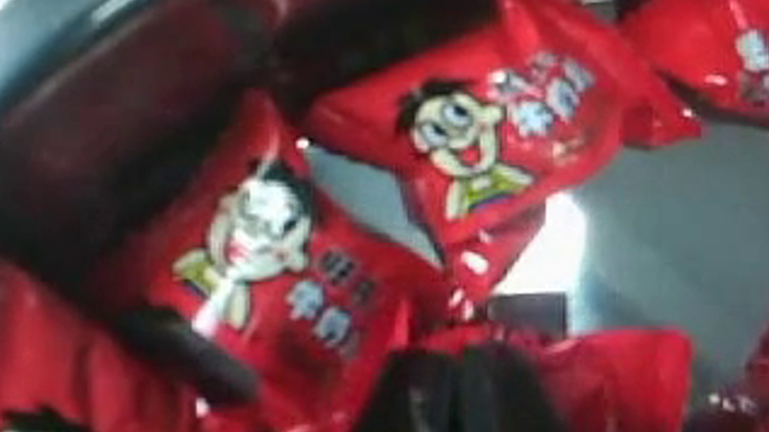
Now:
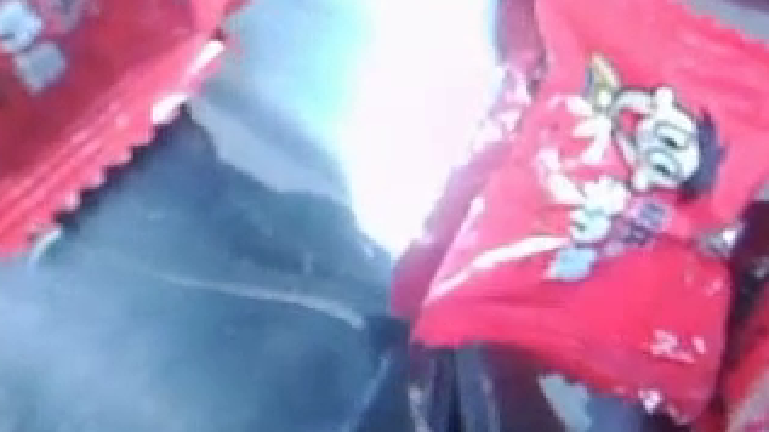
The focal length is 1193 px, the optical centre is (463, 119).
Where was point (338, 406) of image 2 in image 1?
out of view
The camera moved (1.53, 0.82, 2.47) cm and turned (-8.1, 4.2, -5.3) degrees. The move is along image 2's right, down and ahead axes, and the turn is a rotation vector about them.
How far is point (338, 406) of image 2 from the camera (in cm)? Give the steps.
In image 1: out of view, so can't triangulate
Estimated depth ≈ 12.1 cm
